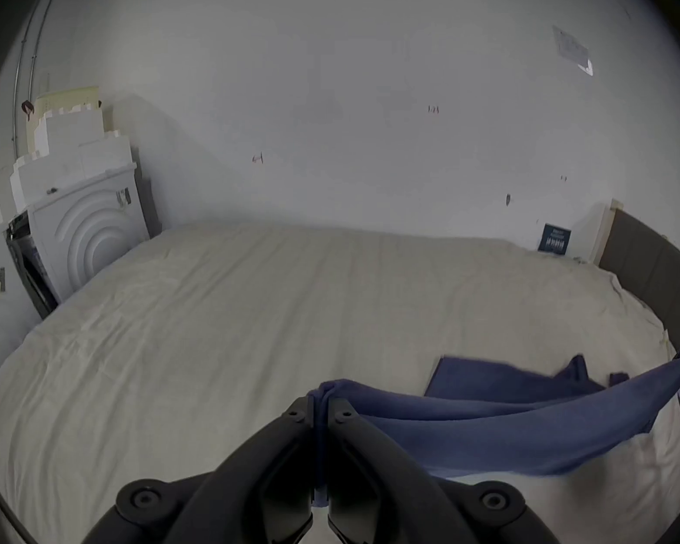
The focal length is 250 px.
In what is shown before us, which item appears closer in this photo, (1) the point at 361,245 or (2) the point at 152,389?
(2) the point at 152,389

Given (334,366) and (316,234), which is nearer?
(334,366)

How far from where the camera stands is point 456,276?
588 mm

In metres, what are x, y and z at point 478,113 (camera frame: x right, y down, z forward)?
(0.495, -0.567, 0.676)

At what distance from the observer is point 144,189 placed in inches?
38.15

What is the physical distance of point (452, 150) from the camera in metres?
0.761

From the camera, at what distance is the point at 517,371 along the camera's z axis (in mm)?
309

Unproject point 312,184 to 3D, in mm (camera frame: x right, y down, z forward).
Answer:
(-99, -333, 895)

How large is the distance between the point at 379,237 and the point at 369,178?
0.230 m

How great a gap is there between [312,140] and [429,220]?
0.525 meters

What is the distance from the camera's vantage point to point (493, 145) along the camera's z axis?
72.0cm

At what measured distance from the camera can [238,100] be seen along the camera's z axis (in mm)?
753

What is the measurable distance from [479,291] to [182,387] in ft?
2.061

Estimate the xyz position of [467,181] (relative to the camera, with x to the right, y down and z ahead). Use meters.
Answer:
(0.471, -0.339, 0.803)

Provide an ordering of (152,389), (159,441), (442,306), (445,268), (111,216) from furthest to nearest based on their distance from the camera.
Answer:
(111,216), (445,268), (442,306), (152,389), (159,441)

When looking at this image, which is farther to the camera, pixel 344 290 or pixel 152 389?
pixel 344 290

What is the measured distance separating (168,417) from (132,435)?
2.57 inches

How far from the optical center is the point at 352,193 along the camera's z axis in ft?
2.929

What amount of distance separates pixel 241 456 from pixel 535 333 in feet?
1.842

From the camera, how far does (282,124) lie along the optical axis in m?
0.794

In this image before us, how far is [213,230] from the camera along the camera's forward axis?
859 mm

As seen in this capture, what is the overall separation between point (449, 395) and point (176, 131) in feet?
4.256

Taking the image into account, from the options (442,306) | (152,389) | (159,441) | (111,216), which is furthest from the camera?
(111,216)
